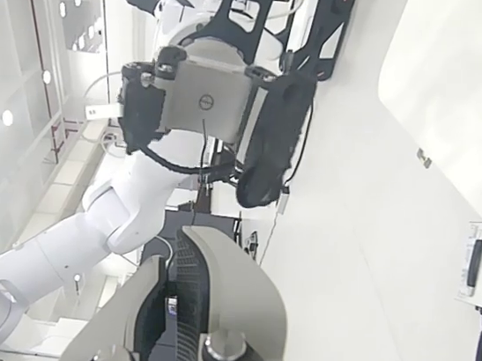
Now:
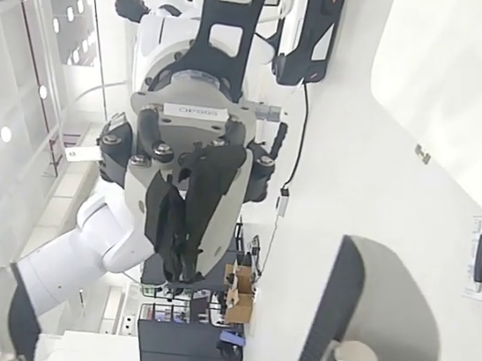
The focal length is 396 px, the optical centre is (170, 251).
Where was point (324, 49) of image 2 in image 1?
[333, 48]
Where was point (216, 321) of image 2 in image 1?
hidden
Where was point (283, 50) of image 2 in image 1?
[291, 47]
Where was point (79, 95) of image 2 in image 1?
[85, 82]
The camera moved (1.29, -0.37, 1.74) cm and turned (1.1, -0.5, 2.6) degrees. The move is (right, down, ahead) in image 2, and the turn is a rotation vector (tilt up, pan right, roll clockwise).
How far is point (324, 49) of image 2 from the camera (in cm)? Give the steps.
Same point in image 1: (333, 48)
Lens distortion: small
With the camera's turn undone = (333, 48) rotated by (-1.1, 0.5, -2.6) degrees = (326, 50)
Disparity in x = 326 - 324 = 2 px, too small to triangulate
Depth by eye ≈ 273.1 cm
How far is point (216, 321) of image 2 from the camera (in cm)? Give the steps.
Same point in image 1: hidden, so can't triangulate
Depth by eye ≈ 541.2 cm
